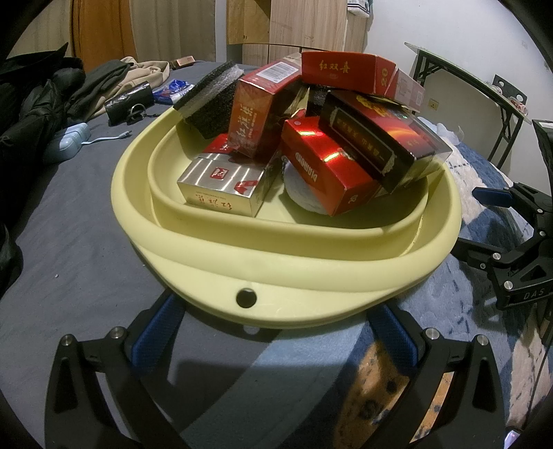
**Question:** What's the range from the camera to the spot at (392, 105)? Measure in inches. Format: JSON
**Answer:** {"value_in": 3.8}

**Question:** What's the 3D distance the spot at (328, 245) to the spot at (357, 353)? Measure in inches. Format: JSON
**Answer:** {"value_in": 2.2}

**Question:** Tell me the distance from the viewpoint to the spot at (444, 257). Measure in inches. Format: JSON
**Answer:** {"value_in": 3.1}

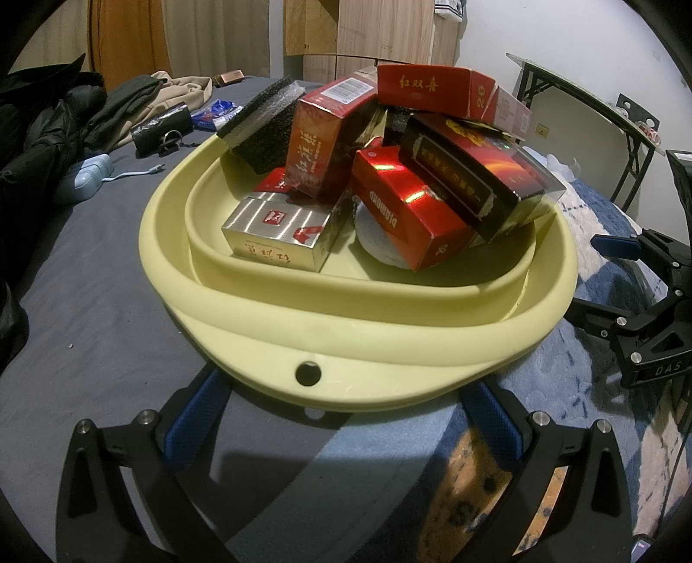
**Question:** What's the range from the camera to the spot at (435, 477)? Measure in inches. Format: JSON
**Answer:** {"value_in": 3.1}

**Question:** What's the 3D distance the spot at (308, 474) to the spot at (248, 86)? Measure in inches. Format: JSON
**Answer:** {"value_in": 22.8}

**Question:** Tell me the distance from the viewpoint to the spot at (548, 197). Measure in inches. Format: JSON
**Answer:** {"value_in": 3.4}

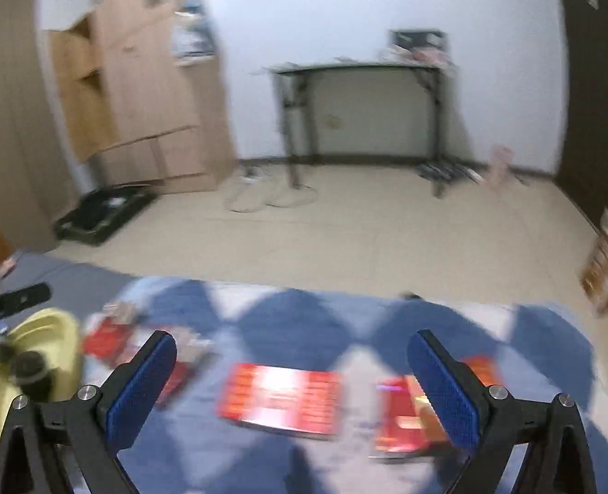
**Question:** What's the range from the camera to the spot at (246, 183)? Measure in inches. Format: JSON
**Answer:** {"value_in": 75.3}

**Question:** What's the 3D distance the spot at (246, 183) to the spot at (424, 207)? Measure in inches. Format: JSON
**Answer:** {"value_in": 45.9}

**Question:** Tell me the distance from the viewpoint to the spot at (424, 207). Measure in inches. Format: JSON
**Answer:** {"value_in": 56.7}

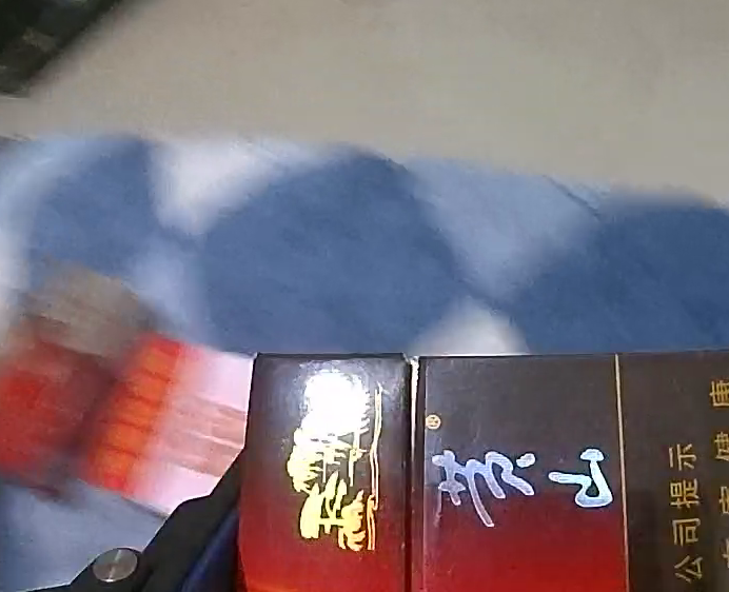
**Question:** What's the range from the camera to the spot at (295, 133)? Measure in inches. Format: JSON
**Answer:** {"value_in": 46.7}

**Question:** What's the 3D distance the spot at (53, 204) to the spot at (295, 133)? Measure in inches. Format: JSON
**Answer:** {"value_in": 32.5}

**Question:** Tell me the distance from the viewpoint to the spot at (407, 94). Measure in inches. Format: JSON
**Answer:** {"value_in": 46.1}

